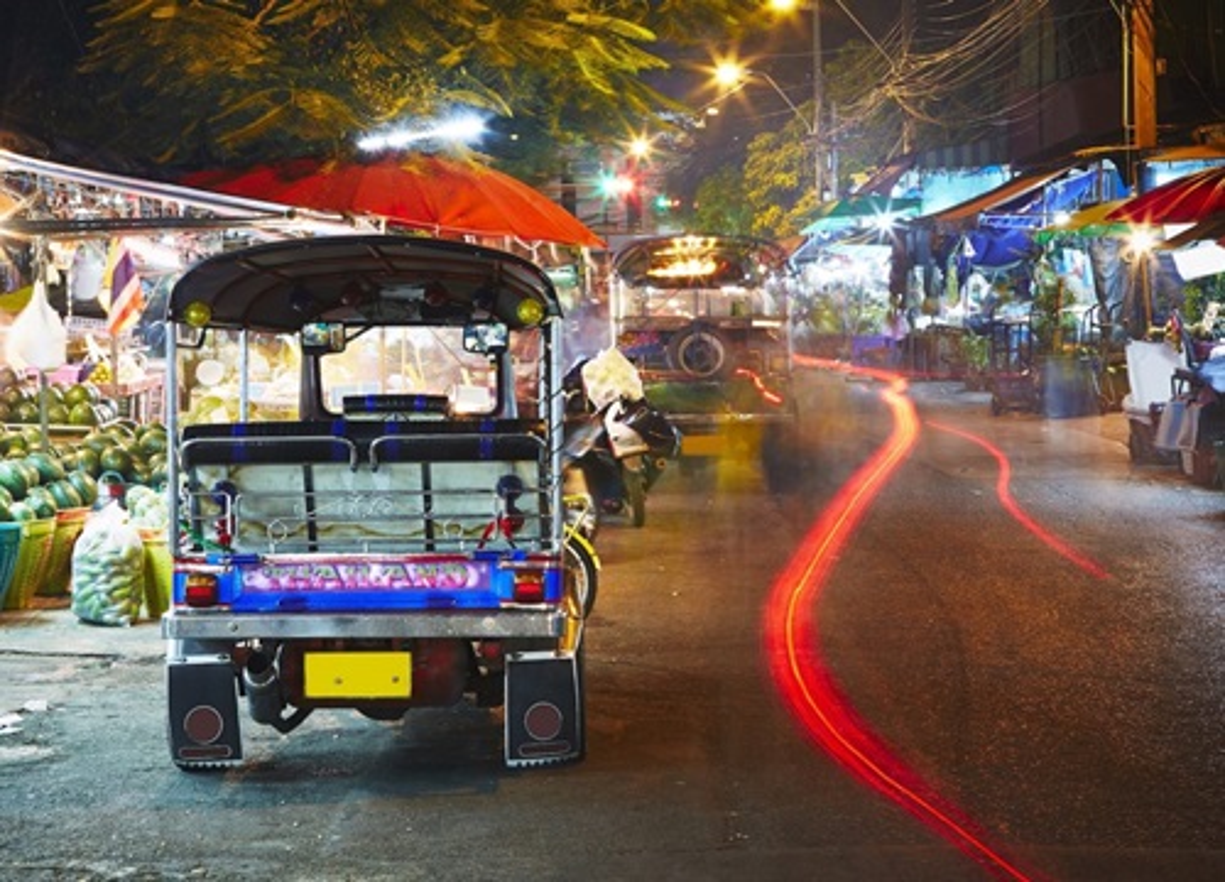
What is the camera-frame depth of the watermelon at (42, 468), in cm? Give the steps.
Edges: (35, 452), (55, 481)
True span across the view ≈ 26.2 cm
Span in the image = √((55 − 35)² + (481 − 452)²) = 35 px
Focal length ≈ 1610 px
Distance from the camera = focal length × true span / span in the image = 1610 × 26.2 / 35 = 1205.2 cm
